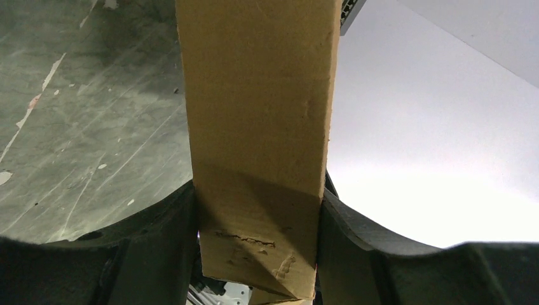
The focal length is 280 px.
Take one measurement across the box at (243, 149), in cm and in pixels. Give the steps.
True size ≈ 5.7 cm
Endpoints: (191, 149), (326, 149)
Size in pixels = 326 - 191 = 135 px
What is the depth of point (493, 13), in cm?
57.2
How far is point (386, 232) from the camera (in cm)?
8.1
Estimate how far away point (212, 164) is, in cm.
11.8
